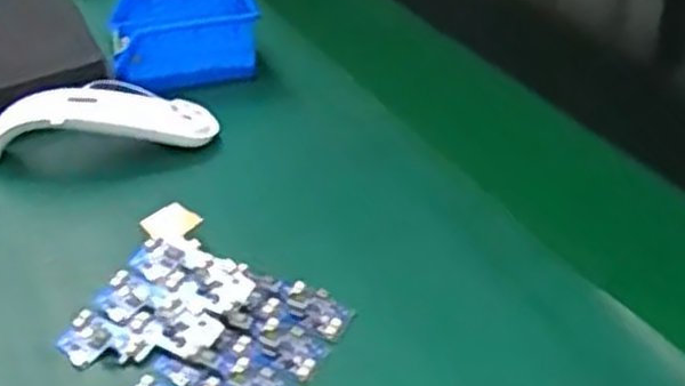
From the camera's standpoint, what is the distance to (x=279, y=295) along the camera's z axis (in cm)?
61.2

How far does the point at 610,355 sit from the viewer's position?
55.2cm

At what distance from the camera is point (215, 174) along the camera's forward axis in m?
0.74

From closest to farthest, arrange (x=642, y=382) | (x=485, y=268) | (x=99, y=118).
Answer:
(x=642, y=382), (x=485, y=268), (x=99, y=118)

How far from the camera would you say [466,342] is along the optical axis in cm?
56.9

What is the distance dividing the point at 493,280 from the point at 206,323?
187 millimetres

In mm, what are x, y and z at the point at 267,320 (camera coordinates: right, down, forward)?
(-49, 83, 596)

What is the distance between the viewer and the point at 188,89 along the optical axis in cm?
85.3

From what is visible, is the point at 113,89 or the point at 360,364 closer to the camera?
the point at 360,364

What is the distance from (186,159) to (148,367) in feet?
0.80

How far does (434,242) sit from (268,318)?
0.405ft

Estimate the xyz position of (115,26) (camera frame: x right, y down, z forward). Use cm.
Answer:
(-22.6, -16.5, 87.9)

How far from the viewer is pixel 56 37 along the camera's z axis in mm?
1086

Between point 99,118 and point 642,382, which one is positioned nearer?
point 642,382

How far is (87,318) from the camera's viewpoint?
1.945ft

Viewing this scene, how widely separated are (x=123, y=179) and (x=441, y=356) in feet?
1.07

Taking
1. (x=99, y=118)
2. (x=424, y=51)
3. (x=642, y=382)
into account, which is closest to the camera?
(x=642, y=382)

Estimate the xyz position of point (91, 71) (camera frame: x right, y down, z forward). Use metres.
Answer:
(-0.228, -0.110, 0.803)

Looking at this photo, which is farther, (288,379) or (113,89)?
(113,89)

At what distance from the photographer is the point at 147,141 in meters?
0.77

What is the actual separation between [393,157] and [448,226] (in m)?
0.08

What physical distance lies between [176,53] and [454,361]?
1.351 feet

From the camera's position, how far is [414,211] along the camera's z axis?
2.114ft
